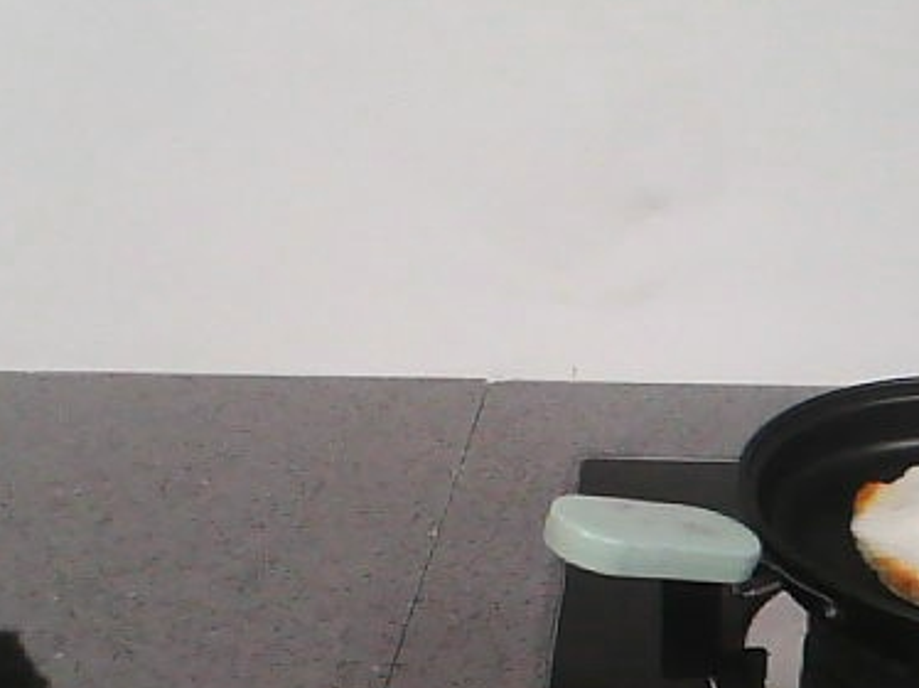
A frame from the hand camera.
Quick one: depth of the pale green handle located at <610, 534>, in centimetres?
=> The camera sees the pale green handle located at <610, 534> at a depth of 31.5 cm.
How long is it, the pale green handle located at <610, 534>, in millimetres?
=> A ruler laid along the pale green handle located at <610, 534> would read about 62 mm.
